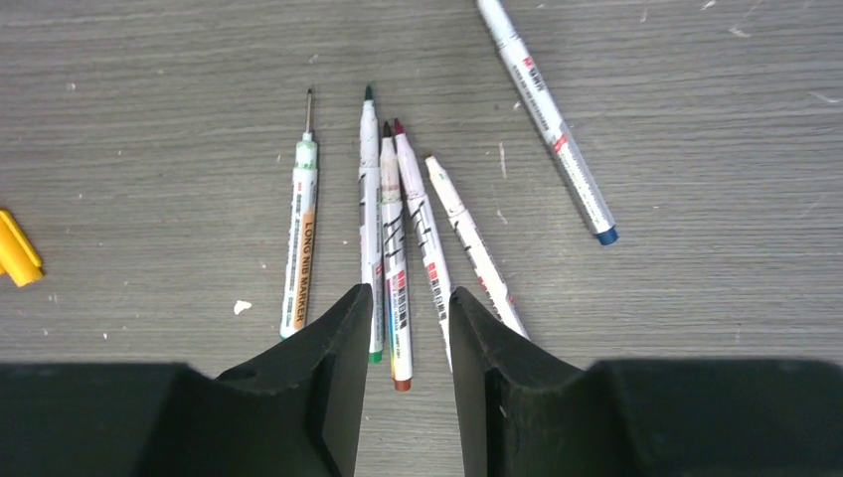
Prompt: Relative to the gripper, how far over to the left or right is the cap @ x=22, y=252? Report lengths in m. A rough figure will do. Answer in JSON. Count right as positive.
Response: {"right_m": -0.20}

Prompt: How much space is there between your fingertips and the white pen @ x=487, y=272? Report lengths in m. A rough figure will do. Answer in JSON.
Response: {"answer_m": 0.07}

Prompt: Teleop check — nudging the hand 0.08 m forward, would it still be short of the cap @ x=22, y=252? Answer in JSON.
Response: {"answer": false}

